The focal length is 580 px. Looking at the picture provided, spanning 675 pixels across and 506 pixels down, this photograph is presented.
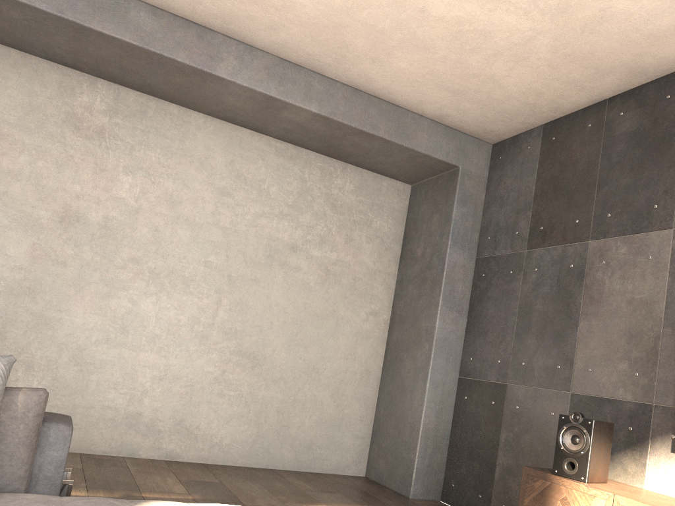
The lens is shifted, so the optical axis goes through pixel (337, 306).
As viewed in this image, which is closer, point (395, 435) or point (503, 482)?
point (503, 482)

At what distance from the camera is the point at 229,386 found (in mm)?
4741

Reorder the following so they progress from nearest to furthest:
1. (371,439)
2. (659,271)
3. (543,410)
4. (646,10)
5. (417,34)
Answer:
(646,10)
(659,271)
(417,34)
(543,410)
(371,439)

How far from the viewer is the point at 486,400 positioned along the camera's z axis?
4.48 meters

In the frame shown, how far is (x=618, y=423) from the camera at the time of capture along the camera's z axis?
135 inches

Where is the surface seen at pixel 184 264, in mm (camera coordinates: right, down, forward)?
(-1212, -331, 4605)

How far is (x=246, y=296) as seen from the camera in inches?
190

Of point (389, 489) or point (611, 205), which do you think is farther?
point (389, 489)

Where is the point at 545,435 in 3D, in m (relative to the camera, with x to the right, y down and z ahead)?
(1.39, 0.86, 3.90)

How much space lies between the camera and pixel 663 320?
10.9 ft

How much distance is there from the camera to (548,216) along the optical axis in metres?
4.28

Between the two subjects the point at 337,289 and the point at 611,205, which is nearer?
the point at 611,205

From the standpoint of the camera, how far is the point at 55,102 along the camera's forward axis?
422 centimetres

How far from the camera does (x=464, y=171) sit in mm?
4910

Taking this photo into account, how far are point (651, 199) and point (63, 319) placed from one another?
158 inches

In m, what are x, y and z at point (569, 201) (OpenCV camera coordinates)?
(1.65, -0.74, 4.13)

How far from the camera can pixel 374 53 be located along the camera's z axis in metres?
3.94

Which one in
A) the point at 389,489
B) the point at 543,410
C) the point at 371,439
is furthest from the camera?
the point at 371,439

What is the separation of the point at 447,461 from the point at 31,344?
10.8ft

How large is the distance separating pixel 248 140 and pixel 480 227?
6.88ft

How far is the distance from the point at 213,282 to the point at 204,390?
0.86 m

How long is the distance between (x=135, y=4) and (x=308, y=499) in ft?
11.4

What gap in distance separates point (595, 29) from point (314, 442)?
3.67 m
